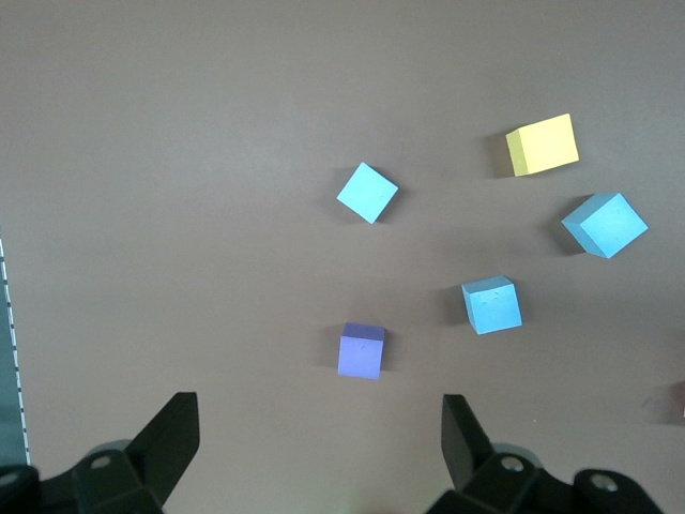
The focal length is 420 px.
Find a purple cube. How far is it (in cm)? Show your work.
Pixel: (362, 339)
Opposite edges: (358, 376), (364, 325)
Size in pixels = √((364 - 358)² + (376 - 325)²) = 51 px
Real size ≈ 7.6 cm
Depth = focal length · real size / size in pixels = 420 · 7.6 / 51 = 62.6 cm
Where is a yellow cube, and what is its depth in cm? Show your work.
Pixel: (543, 145)
Opposite edges: (536, 123), (549, 169)
Size in pixels = √((549 - 536)² + (169 - 123)²) = 48 px
Real size ≈ 5.9 cm
Depth = focal length · real size / size in pixels = 420 · 5.9 / 48 = 51.6 cm
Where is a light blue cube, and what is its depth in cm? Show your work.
Pixel: (605, 224)
Opposite edges: (586, 202), (623, 247)
Size in pixels = √((623 - 586)² + (247 - 202)²) = 58 px
Real size ≈ 7.6 cm
Depth = focal length · real size / size in pixels = 420 · 7.6 / 58 = 55.0 cm
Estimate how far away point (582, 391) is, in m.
0.626
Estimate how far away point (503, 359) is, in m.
0.631
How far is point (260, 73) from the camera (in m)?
0.602
